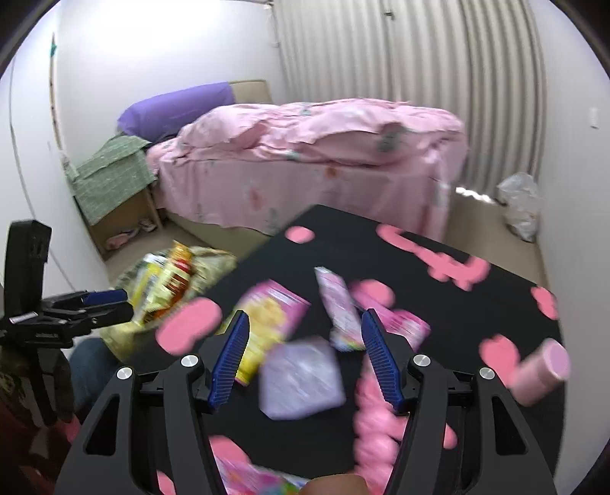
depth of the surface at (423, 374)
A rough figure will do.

Roughly 7 cm from the viewpoint.

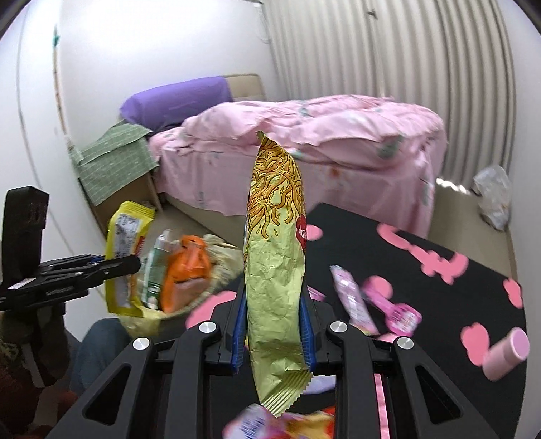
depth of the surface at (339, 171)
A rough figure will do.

Roughly 51 cm from the viewpoint.

